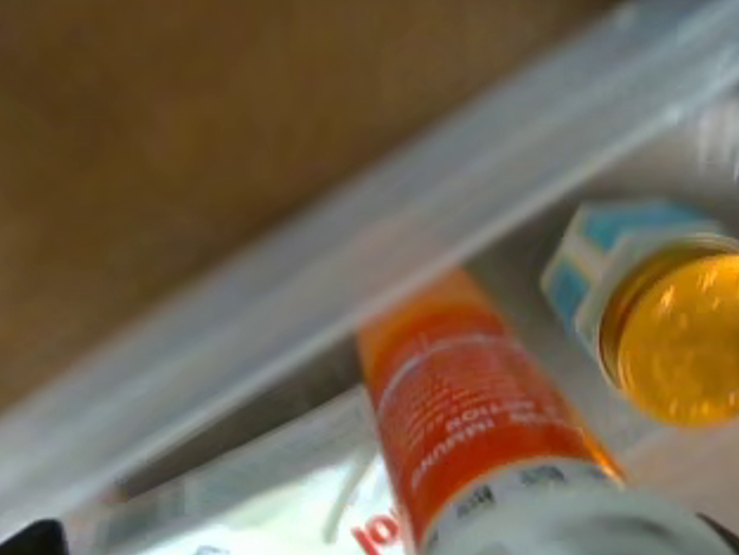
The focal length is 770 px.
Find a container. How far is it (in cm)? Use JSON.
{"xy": [666, 295], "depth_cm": 15.2}
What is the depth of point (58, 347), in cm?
20.2
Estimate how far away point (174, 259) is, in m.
0.199
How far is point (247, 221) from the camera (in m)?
0.198
